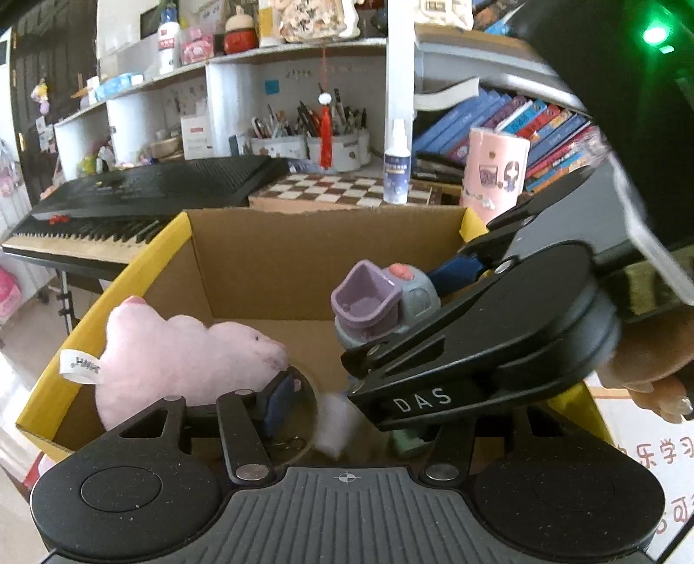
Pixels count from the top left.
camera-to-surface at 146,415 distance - 3.1 inches
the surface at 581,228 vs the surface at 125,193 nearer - the surface at 581,228
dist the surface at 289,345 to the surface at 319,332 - 1.2 inches
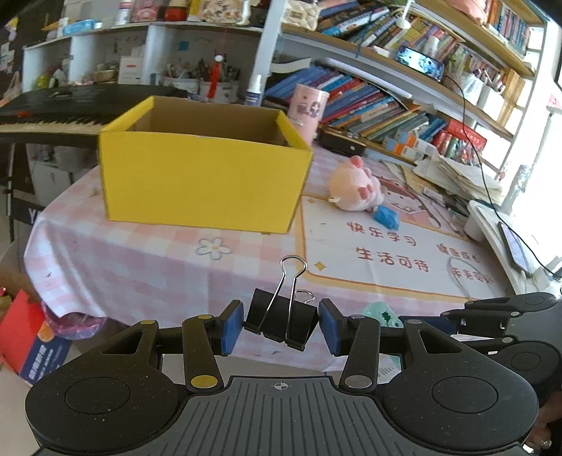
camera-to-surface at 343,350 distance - 3.8 inches
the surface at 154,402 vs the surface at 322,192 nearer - the surface at 154,402
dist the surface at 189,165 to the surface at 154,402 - 9.9 inches
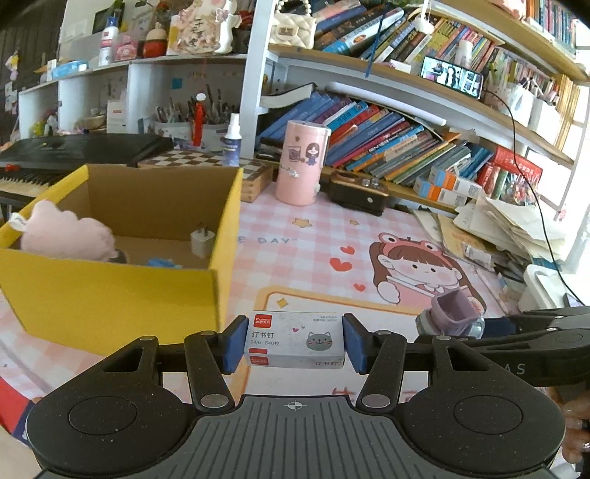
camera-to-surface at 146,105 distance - 28.0 inches
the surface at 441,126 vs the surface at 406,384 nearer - the surface at 406,384
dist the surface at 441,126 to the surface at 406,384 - 27.1 inches
